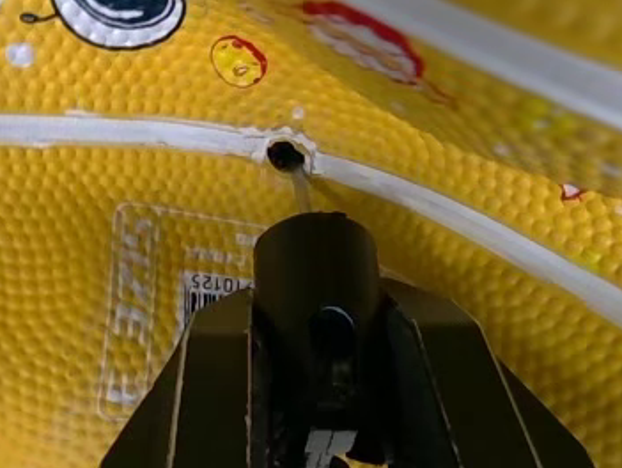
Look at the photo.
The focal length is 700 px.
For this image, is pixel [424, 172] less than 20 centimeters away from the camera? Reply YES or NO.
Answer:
YES
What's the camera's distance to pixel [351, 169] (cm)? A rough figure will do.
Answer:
11 centimeters
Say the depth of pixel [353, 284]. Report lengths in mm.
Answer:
88 millimeters
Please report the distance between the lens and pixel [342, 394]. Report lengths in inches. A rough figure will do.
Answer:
3 inches
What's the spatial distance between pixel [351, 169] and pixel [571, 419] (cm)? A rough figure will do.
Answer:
5 centimeters
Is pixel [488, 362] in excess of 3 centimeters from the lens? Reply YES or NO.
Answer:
YES
